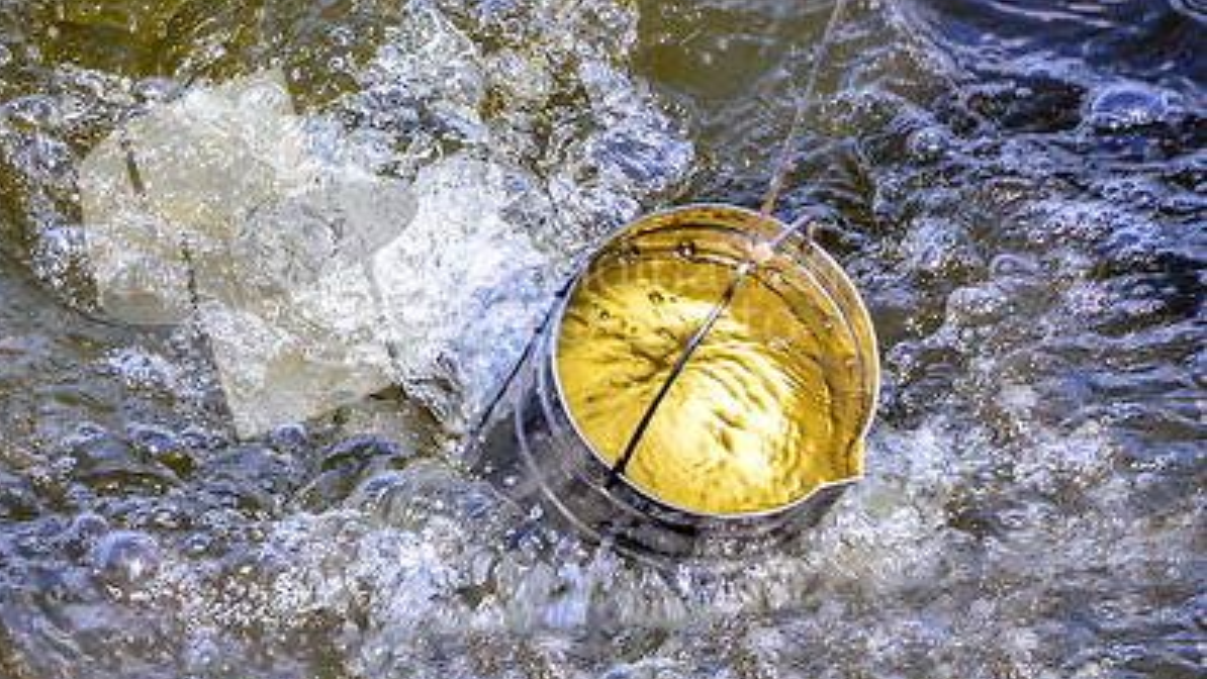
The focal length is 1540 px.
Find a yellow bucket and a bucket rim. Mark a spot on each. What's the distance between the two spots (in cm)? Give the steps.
Yellow bucket: pixel (714, 410), depth ≈ 113.9 cm
Bucket rim: pixel (808, 250), depth ≈ 111.4 cm
Gap across the image ≈ 13.5 cm
Depth gap = 113.9 - 111.4 = 2.5 cm
Straight-line distance = √(gap across the image² + depth gap²) = √(13.5² + 2.5²) = 13.7 cm
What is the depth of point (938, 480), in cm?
121.3
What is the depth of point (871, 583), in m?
1.149
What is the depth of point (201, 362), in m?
1.261
